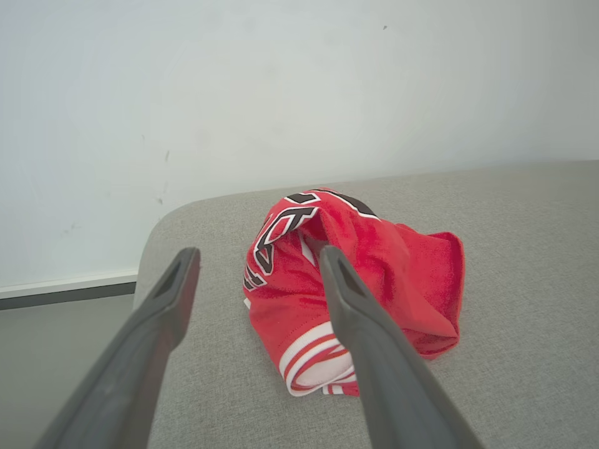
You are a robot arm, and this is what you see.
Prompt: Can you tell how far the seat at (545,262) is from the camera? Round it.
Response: 13 in.

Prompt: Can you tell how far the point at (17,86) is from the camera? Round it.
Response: 17 in.

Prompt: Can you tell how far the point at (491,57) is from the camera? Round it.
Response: 21 in.

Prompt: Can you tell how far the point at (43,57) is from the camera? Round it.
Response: 16 in.

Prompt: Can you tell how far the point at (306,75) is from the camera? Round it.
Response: 20 in.

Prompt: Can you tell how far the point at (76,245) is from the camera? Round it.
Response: 24 in.

